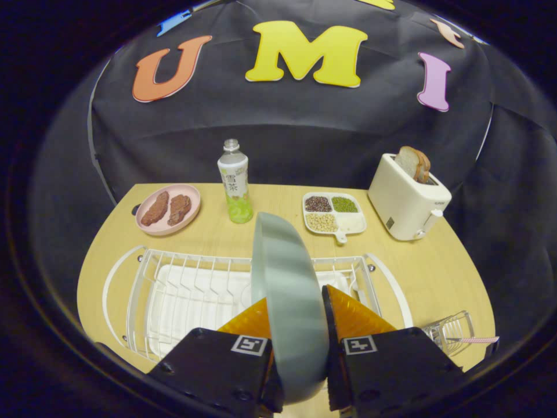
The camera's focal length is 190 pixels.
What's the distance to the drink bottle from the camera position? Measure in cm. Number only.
38
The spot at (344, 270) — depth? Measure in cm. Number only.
34
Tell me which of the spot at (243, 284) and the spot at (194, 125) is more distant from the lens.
spot at (194, 125)
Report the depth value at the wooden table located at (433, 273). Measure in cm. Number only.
30
